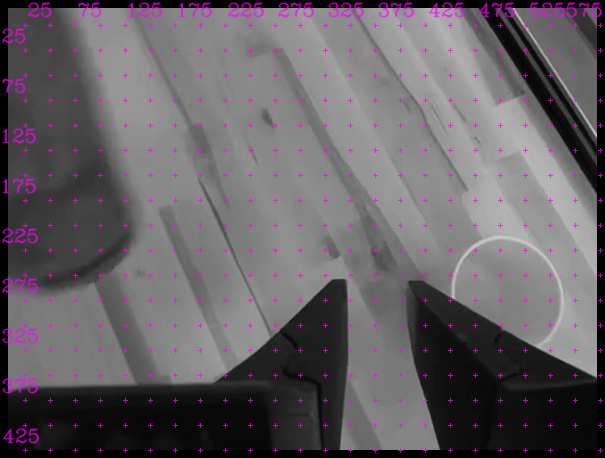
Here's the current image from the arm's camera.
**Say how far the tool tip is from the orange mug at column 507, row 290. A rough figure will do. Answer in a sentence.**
It's 28 cm.

